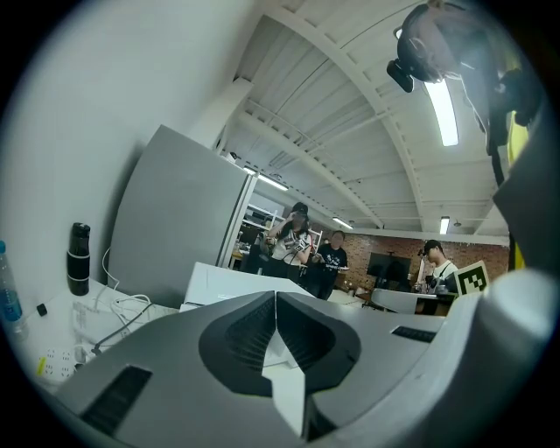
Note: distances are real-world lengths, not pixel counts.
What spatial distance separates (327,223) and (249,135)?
3.754 meters

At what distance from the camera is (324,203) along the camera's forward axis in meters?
4.467

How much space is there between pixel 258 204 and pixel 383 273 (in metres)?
4.594

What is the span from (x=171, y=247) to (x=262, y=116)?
2.301 metres

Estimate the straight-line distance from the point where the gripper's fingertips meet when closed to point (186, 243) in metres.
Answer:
0.583

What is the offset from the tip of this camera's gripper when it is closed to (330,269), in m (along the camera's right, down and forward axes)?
(0.713, 0.596, 1.673)

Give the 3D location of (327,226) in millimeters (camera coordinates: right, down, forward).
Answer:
(1731, 74, 4666)

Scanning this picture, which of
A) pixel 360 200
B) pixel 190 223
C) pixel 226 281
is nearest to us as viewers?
pixel 226 281

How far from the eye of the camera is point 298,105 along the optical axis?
143.5 centimetres

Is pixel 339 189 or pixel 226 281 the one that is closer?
pixel 226 281

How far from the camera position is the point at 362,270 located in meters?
4.115

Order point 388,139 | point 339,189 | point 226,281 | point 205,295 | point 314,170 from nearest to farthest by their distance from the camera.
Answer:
point 205,295 < point 226,281 < point 388,139 < point 314,170 < point 339,189

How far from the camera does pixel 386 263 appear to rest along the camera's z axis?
11.215ft

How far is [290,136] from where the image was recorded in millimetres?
2079

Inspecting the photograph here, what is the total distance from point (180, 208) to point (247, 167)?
8.686 feet

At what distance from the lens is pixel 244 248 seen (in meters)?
2.845

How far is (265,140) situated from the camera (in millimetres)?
2341

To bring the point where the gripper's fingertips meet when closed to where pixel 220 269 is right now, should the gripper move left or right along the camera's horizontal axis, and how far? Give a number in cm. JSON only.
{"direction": "left", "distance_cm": 23.3}

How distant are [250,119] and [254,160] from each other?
142.1cm

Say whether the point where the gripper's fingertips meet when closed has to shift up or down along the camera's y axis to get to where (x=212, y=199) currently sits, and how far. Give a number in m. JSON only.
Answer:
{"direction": "up", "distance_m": 0.166}

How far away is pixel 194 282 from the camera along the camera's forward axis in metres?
0.292

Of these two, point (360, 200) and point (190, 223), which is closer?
point (190, 223)

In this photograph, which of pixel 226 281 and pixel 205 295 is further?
pixel 226 281

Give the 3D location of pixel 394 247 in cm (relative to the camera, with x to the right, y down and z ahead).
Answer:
(371.6, 75.4, 349.5)

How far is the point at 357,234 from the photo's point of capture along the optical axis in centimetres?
474.0

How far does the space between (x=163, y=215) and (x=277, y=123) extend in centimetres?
221.7

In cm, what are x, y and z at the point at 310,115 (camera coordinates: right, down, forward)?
(42.7, -155.4, 155.4)
